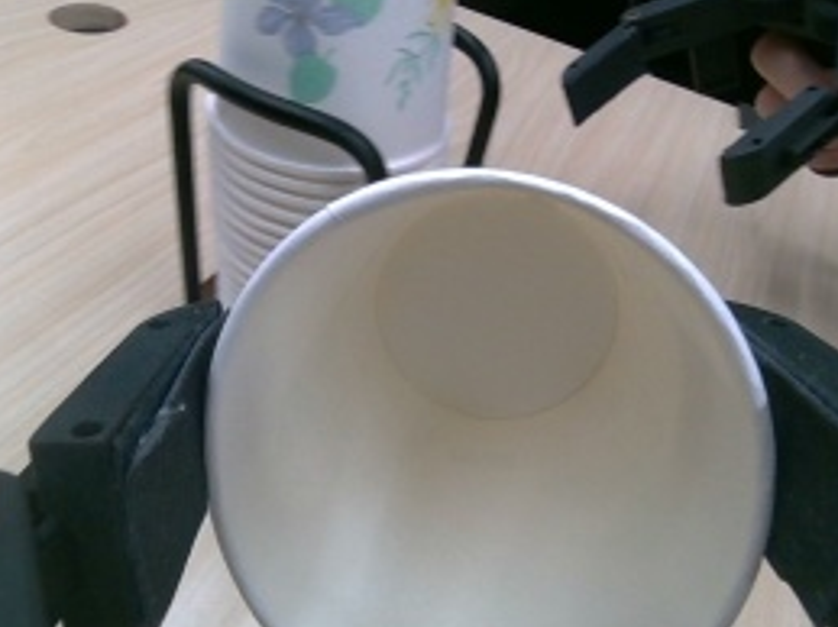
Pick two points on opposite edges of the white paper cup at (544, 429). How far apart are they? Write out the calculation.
Physical size ≈ 6.5 cm
Edges: (208, 429), (768, 429)
Apparent size = 768 - 208 = 560 px
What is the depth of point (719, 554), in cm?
8.2
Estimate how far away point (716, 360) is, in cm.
8.4
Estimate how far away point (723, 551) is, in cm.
8.1
